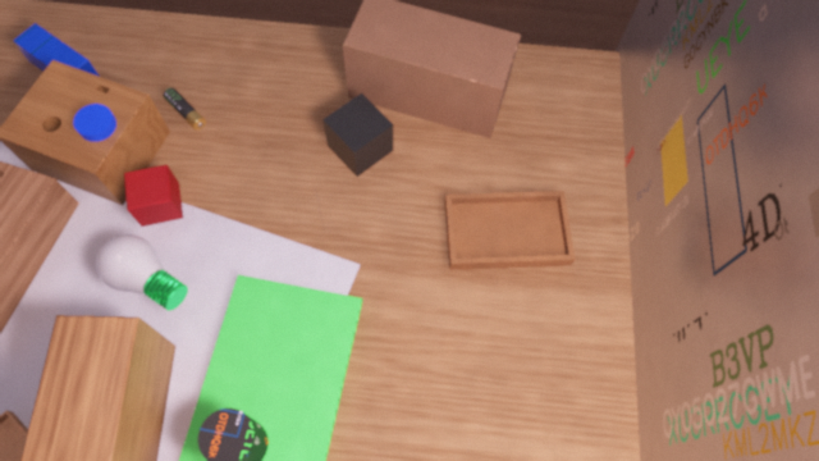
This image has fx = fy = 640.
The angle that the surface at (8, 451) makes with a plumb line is 90°.
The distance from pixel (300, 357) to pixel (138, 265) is 6 inches.
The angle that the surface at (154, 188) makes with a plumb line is 90°.
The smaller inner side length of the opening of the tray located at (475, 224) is 2 inches.
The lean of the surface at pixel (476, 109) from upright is 0°.
